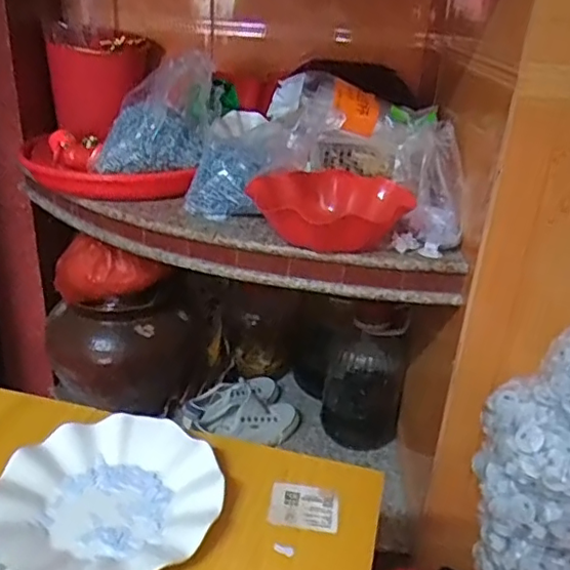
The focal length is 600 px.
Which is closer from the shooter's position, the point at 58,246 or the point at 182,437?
the point at 182,437

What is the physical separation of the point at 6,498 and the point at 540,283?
0.721 m

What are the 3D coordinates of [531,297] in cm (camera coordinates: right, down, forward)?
(35.9, 1.9, 88.0)

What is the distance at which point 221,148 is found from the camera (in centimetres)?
94.0

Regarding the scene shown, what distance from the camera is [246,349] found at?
1460 millimetres

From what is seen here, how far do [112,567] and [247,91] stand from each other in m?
0.988

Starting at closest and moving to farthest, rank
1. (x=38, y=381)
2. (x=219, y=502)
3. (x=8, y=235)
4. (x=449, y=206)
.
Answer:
(x=219, y=502) → (x=449, y=206) → (x=8, y=235) → (x=38, y=381)

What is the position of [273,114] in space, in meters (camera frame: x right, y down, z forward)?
(-0.020, -0.284, 1.005)

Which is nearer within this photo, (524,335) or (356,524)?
(356,524)

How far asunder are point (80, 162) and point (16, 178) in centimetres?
24.9

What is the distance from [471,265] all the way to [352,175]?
244 mm

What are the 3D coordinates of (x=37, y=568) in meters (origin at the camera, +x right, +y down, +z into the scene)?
(-0.181, 0.207, 0.441)

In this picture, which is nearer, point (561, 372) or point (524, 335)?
point (561, 372)

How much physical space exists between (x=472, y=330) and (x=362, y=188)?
27.3 centimetres

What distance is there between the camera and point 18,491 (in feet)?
1.641

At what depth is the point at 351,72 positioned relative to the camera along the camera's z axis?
3.935 ft

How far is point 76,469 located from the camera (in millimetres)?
539

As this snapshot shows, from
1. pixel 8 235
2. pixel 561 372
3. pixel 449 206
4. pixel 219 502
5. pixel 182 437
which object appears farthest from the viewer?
pixel 8 235

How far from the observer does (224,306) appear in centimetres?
143.4

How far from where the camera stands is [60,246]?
48.43 inches

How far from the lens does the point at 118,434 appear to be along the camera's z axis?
568 millimetres

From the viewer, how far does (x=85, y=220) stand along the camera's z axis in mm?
995

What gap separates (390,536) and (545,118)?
0.739 metres
